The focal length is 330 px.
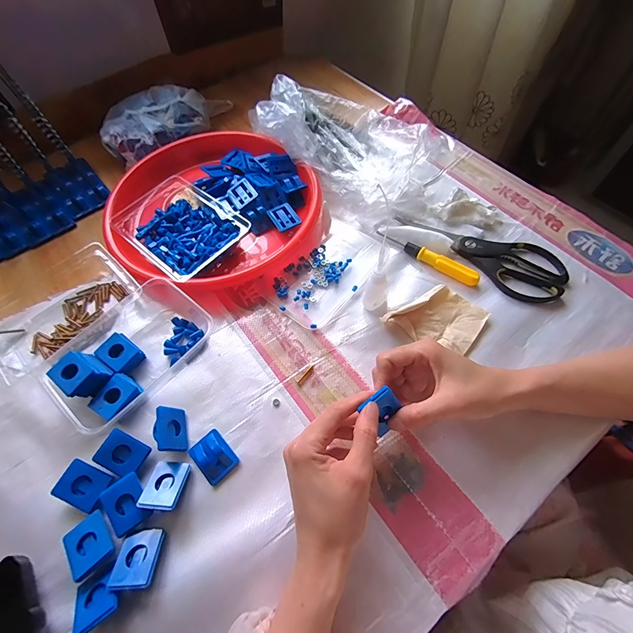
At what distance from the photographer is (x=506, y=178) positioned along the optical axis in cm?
52.0

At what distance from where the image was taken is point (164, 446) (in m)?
0.323

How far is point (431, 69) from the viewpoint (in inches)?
40.34

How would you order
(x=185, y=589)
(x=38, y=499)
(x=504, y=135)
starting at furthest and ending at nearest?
1. (x=504, y=135)
2. (x=38, y=499)
3. (x=185, y=589)

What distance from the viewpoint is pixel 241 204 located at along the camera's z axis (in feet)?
1.572

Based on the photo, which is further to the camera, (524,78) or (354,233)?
(524,78)

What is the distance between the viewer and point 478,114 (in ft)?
3.921

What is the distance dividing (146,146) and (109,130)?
6.1 cm

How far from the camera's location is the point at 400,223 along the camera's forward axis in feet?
1.549

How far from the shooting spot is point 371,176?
48.8 centimetres

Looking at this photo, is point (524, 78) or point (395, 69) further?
point (524, 78)

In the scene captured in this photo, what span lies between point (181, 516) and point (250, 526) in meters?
0.067

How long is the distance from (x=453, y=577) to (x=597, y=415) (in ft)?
0.662

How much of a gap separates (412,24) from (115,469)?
1210mm

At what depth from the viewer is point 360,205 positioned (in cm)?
48.6

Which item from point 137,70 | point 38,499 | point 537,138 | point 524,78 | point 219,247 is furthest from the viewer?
point 537,138

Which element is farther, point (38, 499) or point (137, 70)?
point (137, 70)

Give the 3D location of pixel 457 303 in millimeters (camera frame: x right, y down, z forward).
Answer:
(171, -16, 405)

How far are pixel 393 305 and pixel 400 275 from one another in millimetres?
46

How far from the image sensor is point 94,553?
0.293m

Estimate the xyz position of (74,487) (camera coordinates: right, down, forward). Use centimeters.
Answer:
(-23.1, 16.4, 32.0)

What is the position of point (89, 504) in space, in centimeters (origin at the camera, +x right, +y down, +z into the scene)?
(-21.4, 17.7, 31.5)

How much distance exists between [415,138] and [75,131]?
0.599 m
